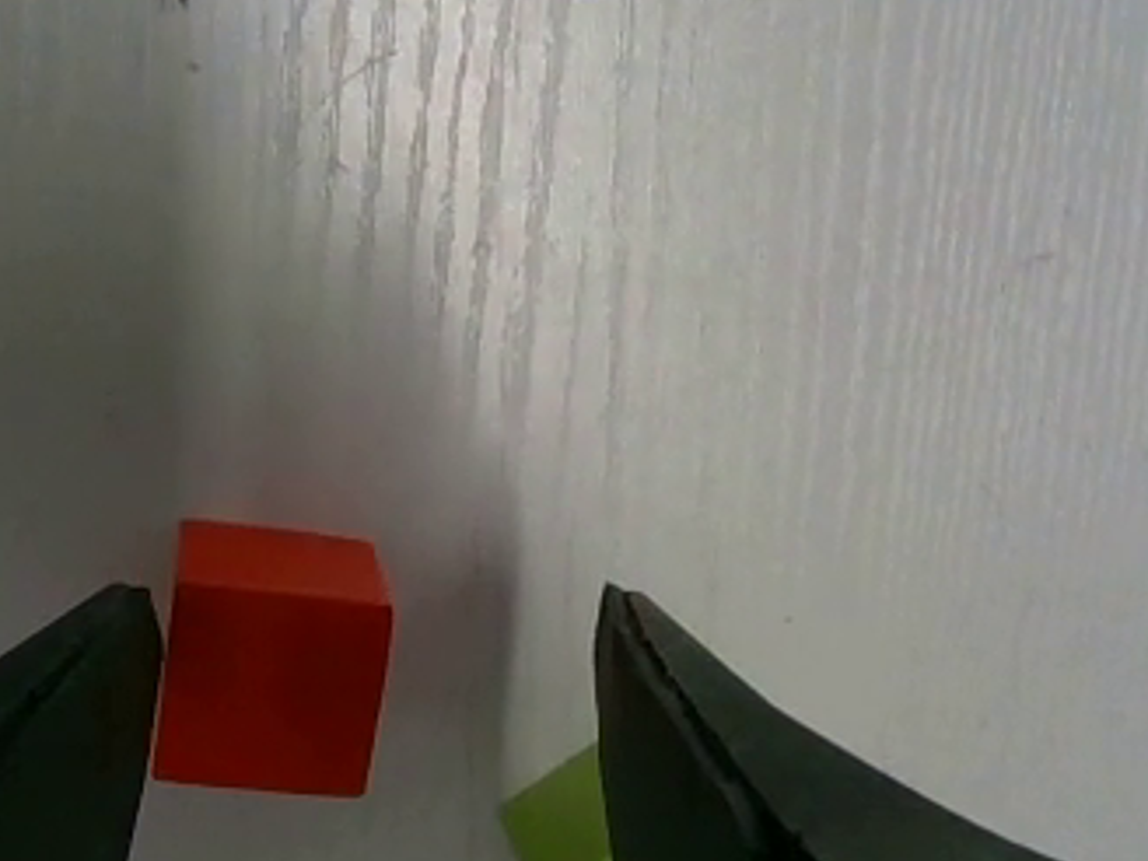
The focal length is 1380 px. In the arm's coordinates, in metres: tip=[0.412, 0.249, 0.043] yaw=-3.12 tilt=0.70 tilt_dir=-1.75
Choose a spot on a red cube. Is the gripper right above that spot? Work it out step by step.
Red cube: at (278, 635)
Spot straight below the gripper: (367, 610)
Gap right in the picture ≈ -0.010 m
Gap up in the picture ≈ -0.003 m
Picture right, in the arm's axes = (cos(yaw), sin(yaw)) = (cos(-3.12), sin(-3.12)) = (-1.000, -0.022)
Picture up, in the arm's axes = (-sin(yaw), cos(yaw)) = (0.022, -1.000)
Move = gap right · picture right + gap up · picture up = -0.010 · (-1.000, -0.022) + (-0.003) · (0.022, -1.000) = (0.010, 0.003) m
Goal = tip + move = (0.412, 0.249) + (0.010, 0.003) = (0.422, 0.252) m
Length of the move = √(0.010² + 0.003²) = 0.010 m
Lined up (within 0.02 m)? 0.010 < 0.02, so yes
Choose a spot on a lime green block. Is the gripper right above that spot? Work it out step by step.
Lime green block: at (558, 820)
Spot straight below the gripper: (367, 610)
Gap right in the picture ≈ 0.027 m
Gap up in the picture ≈ -0.035 m
Picture right, in the arm's axes = (cos(yaw), sin(yaw)) = (cos(-3.12), sin(-3.12)) = (-1.000, -0.022)
Picture up, in the arm's axes = (-sin(yaw), cos(yaw)) = (0.022, -1.000)
Move = gap right · picture right + gap up · picture up = 0.027 · (-1.000, -0.022) + (-0.035) · (0.022, -1.000) = (-0.028, 0.034) m
Goal = tip + move = (0.412, 0.249) + (-0.028, 0.034) = (0.384, 0.283) m
Length of the move = √((-0.028)² + 0.034²) = 0.044 m
Lined up (within 0.02 m)? 0.044 ≥ 0.02, so no
